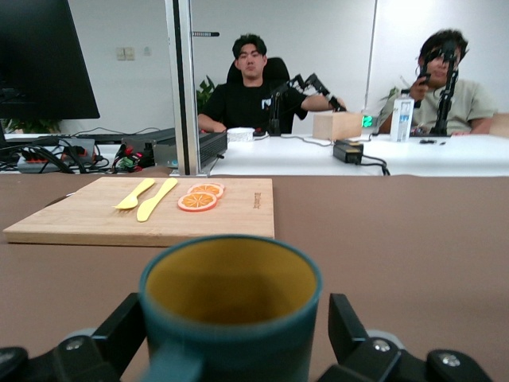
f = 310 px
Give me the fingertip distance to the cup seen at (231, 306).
9 millimeters
